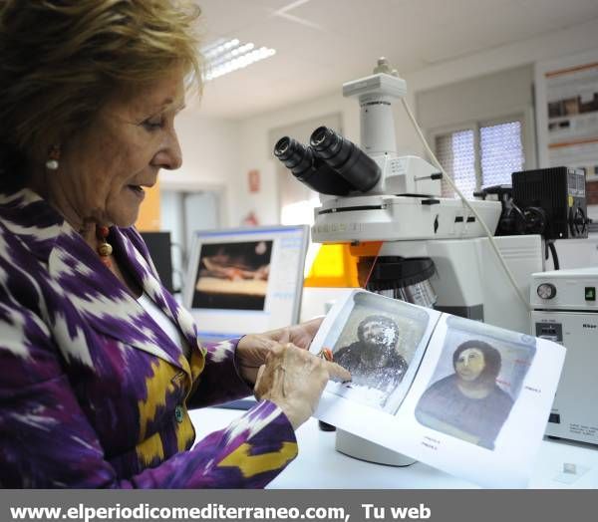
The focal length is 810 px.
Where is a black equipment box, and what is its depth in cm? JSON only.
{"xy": [554, 199], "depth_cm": 150.0}
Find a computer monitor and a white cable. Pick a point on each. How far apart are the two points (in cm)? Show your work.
Computer monitor: at (245, 279), depth ≈ 189.3 cm
White cable: at (468, 205), depth ≈ 141.4 cm
Difference in the image plane ≈ 44.4 cm
Depth difference = 189.3 − 141.4 = 47.9 cm
Total distance = √(difference in the image plane² + depth difference²) = √(44.4² + 47.9²) = 65.3 cm
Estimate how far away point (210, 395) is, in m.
1.310
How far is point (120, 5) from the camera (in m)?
1.014
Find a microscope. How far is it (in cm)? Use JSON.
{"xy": [409, 226], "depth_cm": 130.8}
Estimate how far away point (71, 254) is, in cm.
103.9
